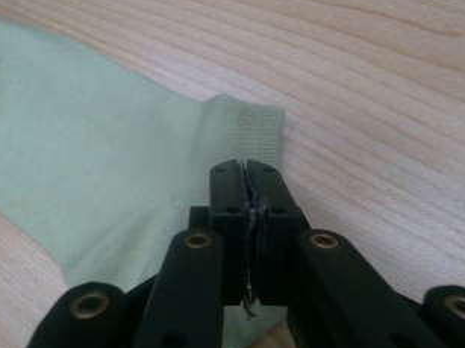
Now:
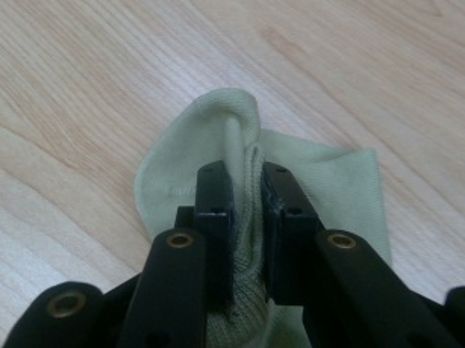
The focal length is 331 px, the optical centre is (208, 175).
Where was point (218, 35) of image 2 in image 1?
out of view
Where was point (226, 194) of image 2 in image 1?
on the gripper
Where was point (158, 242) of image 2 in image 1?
on the gripper
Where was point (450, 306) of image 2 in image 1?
on the gripper
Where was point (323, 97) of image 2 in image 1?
out of view
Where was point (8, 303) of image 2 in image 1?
out of view
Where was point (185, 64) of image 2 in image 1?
out of view
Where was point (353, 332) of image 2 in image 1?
on the gripper
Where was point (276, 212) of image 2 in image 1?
on the gripper
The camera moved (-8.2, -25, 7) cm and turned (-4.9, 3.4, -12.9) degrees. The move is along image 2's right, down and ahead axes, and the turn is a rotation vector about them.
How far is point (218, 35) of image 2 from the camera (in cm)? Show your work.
Same point in image 1: out of view, so can't triangulate
Depth by eye ~ 13.6 cm
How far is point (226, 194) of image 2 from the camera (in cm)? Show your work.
Same point in image 1: it moves with the camera, so can't triangulate
Depth by eye ~ 8.3 cm
